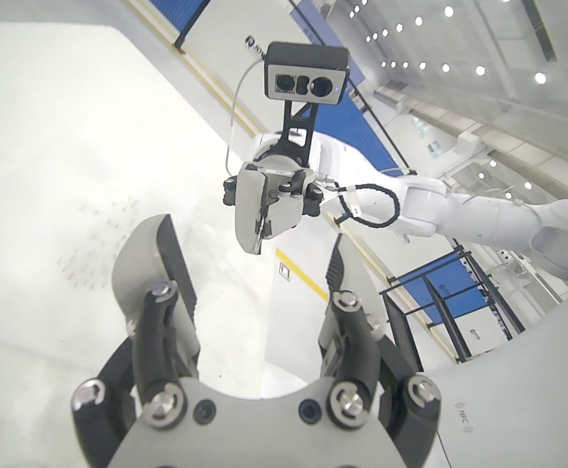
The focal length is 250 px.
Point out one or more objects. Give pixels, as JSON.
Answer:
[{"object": "thin key", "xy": [259, 241]}]

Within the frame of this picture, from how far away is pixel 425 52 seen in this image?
5694mm

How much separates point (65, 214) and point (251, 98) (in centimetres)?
303.0

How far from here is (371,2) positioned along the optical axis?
5.510 meters

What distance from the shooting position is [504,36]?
3.981m

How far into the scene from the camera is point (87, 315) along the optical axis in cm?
21.5

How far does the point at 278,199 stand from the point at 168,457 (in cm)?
19.8

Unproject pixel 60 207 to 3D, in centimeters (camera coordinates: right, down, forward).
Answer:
(-23.8, -2.9, 24.1)

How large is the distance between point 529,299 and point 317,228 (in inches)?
171.33

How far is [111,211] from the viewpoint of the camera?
0.952 ft

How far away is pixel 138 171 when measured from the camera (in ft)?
1.170

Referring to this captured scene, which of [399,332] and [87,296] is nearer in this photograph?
[87,296]

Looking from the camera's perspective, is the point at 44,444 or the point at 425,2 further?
the point at 425,2

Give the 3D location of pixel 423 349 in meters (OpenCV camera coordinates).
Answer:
(2.044, 1.705, 3.718)

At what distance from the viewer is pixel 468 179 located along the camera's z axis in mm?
5418

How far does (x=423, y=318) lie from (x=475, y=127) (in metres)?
4.031

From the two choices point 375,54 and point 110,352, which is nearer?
point 110,352

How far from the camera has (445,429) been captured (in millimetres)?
343
